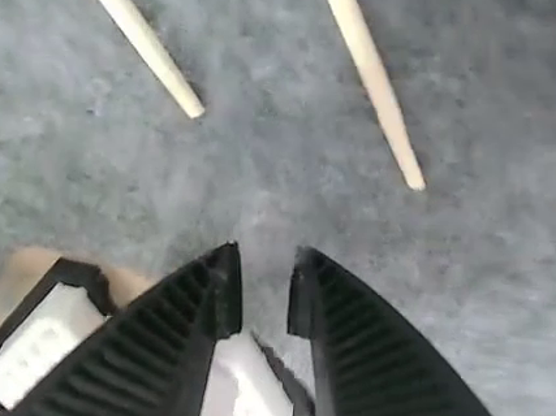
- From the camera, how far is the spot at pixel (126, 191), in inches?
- Approximately 6.6 inches
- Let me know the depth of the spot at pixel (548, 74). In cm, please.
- Approximately 12.9 centimetres
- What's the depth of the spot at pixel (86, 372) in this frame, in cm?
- Approximately 9.3 centimetres
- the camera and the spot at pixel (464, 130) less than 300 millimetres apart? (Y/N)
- Y
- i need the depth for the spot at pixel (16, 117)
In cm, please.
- Approximately 15.9 centimetres
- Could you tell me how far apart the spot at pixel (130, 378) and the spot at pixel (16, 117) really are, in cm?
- Approximately 9.6 centimetres
